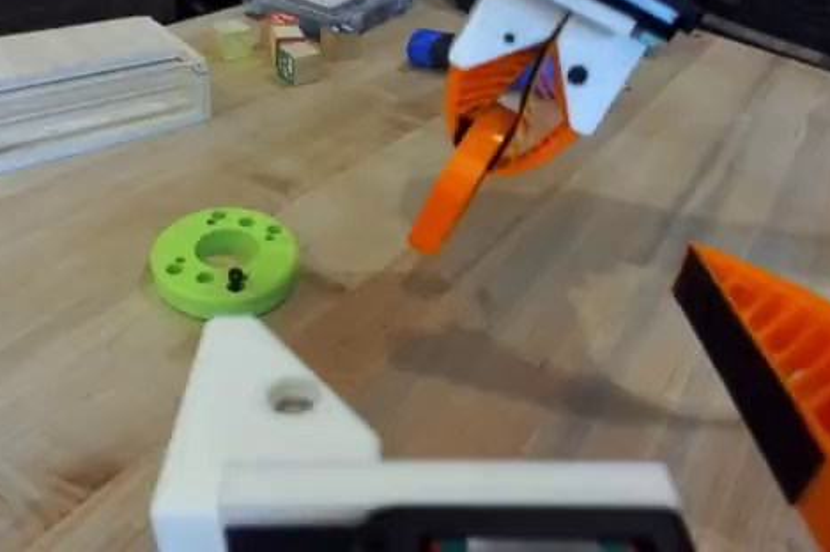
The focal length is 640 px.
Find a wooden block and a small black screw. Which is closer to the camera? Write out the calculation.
Wooden block: at (299, 57), depth ≈ 59.9 cm
Small black screw: at (579, 73), depth ≈ 32.9 cm
Depths: 32.9 < 59.9
Answer: small black screw
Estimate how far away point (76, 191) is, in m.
0.451
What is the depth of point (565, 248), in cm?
46.5
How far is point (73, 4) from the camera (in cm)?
295.5
